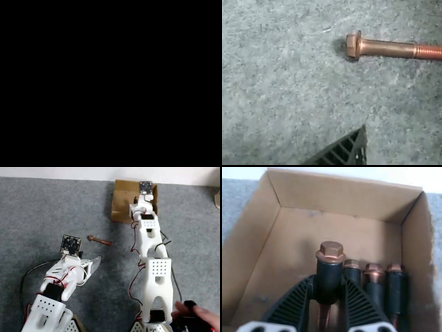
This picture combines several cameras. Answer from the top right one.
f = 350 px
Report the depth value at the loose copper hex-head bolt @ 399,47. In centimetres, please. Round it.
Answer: Roughly 23 centimetres from the viewpoint.
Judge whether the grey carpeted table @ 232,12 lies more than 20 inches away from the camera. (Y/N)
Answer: N
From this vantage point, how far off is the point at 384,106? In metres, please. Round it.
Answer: That's 0.22 metres.
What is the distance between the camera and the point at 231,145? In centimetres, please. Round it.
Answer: Estimated at 22 centimetres.
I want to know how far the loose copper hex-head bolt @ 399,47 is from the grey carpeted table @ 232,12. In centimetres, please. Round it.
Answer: Approximately 13 centimetres.
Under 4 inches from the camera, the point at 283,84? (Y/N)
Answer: N
